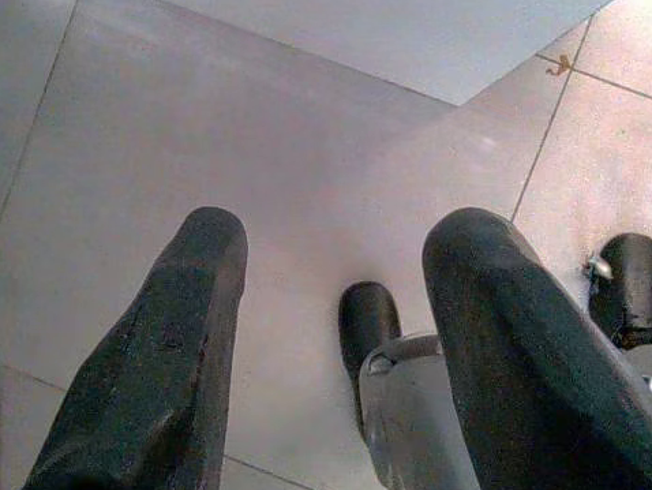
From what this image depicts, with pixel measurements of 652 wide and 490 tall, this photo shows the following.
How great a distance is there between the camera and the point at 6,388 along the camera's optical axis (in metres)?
0.651

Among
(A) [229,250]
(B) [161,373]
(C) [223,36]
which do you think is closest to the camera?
(B) [161,373]

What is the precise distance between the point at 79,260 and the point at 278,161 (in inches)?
10.47

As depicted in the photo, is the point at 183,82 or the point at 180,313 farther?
the point at 183,82

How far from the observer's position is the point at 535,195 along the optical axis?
0.650 metres

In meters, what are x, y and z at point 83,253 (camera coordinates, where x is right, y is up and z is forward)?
(-0.290, -0.010, 0.653)

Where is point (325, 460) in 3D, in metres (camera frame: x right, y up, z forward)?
(-0.002, -0.249, 0.661)

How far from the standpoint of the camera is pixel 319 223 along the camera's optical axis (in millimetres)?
650

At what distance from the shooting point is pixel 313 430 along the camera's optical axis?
2.162ft

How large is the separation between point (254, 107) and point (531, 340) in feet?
2.006

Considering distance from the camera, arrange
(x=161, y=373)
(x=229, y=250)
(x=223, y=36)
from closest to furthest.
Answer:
(x=161, y=373) < (x=229, y=250) < (x=223, y=36)

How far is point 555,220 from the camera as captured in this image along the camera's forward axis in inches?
25.67

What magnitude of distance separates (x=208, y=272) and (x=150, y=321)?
0.037 feet

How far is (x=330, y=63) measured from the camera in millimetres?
640

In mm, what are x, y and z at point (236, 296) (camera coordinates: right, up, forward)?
(-15, -9, 95)

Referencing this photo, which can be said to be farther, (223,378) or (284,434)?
(284,434)

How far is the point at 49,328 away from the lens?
652mm

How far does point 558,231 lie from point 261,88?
0.383 m

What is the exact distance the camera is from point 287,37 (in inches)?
24.04

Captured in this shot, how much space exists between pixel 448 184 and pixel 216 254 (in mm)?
592

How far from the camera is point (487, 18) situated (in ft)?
1.258

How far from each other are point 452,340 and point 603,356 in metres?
0.032

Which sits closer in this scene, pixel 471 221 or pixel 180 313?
pixel 180 313
